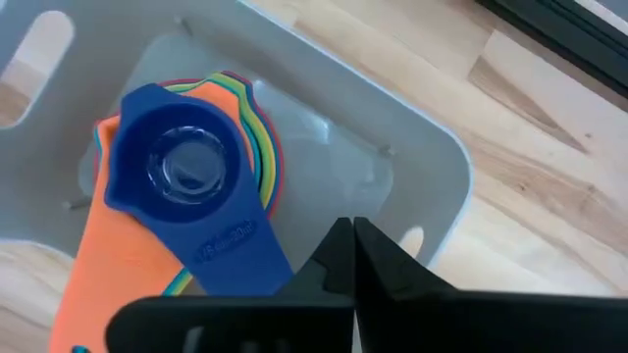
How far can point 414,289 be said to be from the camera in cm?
6.2

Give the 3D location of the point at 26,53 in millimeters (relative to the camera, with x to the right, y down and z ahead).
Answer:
(-179, -77, 194)

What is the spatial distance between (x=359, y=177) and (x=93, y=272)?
145 millimetres

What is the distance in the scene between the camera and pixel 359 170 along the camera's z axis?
0.204 m

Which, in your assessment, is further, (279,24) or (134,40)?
(134,40)

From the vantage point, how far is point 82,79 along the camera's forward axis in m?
0.159

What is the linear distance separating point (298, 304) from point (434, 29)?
8.52 inches

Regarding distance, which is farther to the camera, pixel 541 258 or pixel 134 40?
pixel 541 258

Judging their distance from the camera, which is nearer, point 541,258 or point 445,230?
point 445,230

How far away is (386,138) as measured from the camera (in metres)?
0.186

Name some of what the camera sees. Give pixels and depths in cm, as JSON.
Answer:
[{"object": "dark blue cup", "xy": [186, 168], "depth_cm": 14.1}, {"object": "pale basket", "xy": [431, 147], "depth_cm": 15.3}]

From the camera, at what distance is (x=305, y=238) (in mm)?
205

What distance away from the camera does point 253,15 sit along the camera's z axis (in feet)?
0.443

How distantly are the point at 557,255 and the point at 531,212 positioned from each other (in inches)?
1.41

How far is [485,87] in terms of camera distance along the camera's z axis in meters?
0.209

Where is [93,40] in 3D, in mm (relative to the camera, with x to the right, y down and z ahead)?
(-108, -66, 152)

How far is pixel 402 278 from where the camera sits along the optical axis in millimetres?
66

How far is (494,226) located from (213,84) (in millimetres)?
193
